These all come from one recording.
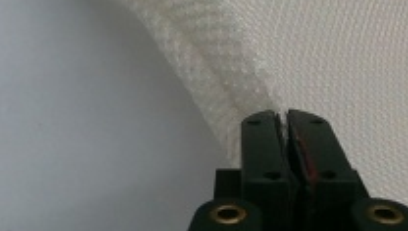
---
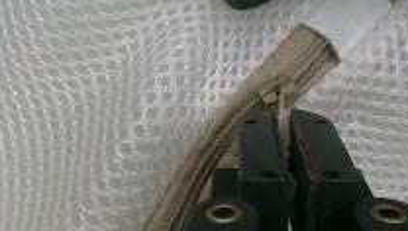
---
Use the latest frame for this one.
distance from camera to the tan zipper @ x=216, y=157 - 122 mm
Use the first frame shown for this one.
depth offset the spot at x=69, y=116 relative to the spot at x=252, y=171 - 113 mm
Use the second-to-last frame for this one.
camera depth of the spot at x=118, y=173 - 183 mm
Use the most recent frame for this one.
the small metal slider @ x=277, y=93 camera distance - 130 mm
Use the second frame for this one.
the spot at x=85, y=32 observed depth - 151 mm
